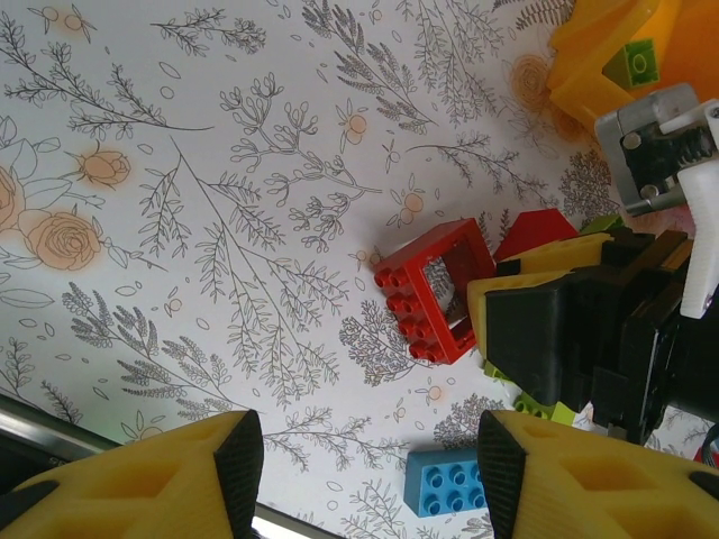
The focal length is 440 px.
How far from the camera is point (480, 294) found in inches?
8.04

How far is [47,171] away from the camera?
0.655 ft

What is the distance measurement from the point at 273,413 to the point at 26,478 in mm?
112

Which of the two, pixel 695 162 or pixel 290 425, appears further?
pixel 290 425

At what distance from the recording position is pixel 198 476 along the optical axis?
0.064 metres

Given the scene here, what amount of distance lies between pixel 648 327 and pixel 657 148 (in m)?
0.059

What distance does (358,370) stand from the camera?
0.261 metres

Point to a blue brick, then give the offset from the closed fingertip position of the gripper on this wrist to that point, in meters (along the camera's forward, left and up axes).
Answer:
[449, 485], offset (0.171, -0.051, -0.097)

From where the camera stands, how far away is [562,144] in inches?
12.46

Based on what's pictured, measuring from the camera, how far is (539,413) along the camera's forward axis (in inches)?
11.22

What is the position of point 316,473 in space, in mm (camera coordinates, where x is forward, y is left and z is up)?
(252, 27, -118)

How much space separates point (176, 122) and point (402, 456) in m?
0.232

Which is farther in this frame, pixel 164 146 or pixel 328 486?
pixel 328 486

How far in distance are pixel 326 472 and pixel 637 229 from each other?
0.301 m

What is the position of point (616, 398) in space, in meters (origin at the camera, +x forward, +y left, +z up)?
(0.159, -0.093, -0.047)

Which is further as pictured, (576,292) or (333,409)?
(333,409)

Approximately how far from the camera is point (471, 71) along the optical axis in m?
0.285

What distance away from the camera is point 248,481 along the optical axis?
84 mm
